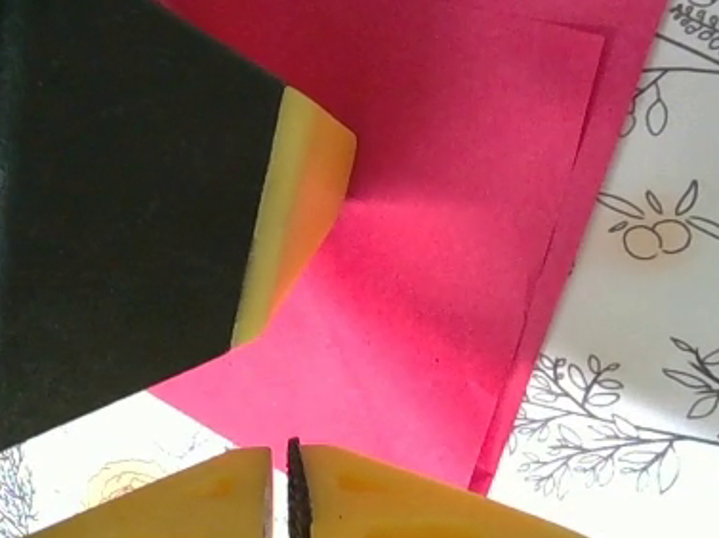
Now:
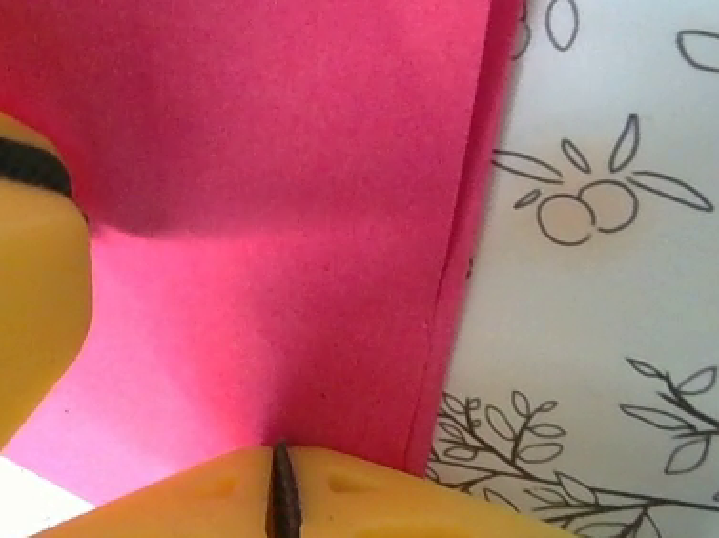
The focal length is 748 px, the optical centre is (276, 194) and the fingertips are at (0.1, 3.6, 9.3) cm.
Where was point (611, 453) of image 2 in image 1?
[652, 401]
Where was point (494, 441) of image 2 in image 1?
[571, 390]
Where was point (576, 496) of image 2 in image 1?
[624, 432]
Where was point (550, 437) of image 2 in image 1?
[611, 389]
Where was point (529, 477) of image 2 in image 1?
[592, 417]
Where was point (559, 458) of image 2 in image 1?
[616, 404]
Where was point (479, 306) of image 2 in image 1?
[576, 295]
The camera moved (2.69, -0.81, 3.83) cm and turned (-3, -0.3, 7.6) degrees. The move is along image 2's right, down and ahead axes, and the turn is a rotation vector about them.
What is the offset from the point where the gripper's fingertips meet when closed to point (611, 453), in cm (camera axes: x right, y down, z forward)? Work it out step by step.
In image 1: (652, 401)
Lens distortion: small
Corrected for the turn = (652, 401) rotated by (3, 0.3, -7.6) degrees = (674, 309)
Disparity in y = 309 - 453 = -144 px
Pixels from centre = 309 - 194 = 115 px
Depth = (focal length * move down - pixels from centre * move ahead) / disparity = (748 * (-0.81) - 115 * 3.83) / (-144) = (-605.88 - 440.45) / (-144) = -1046.33 / (-144) = 7.3 cm
Right of the camera = (x - centre x) * depth / focal length = (611 - 276) * 7.3 / 748 = 3.3 cm
Down from the camera = (y - centre y) * depth / focal length = (453 - 194) * 7.3 / 748 = 2.5 cm
Offset = (right, down, depth) - fingertips = (3.3, 2.5, 7.3) - (0.1, 3.6, 9.3) = (3.2, -1.1, -2.0) cm
Would the fingertips close on that exact spot? maybe
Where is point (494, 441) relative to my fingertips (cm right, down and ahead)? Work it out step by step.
In image 1: (571, 390)
Lens distortion: small
Corrected for the turn = (571, 390) rotated by (3, 0.3, -7.6) degrees = (593, 309)
Disparity in y = 309 - 441 = -132 px
Pixels from centre = 309 - 194 = 115 px
Depth = (focal length * move down - pixels from centre * move ahead) / disparity = (748 * (-0.81) - 115 * 3.83) / (-132) = (-605.88 - 440.45) / (-132) = -1046.33 / (-132) = 7.9 cm
Right of the camera = (x - centre x) * depth / focal length = (494 - 276) * 7.9 / 748 = 2.3 cm
Down from the camera = (y - centre y) * depth / focal length = (441 - 194) * 7.9 / 748 = 2.6 cm
Offset = (right, down, depth) - fingertips = (2.3, 2.6, 7.9) - (0.1, 3.6, 9.3) = (2.2, -1.0, -1.4) cm
Would the fingertips close on that exact spot? maybe
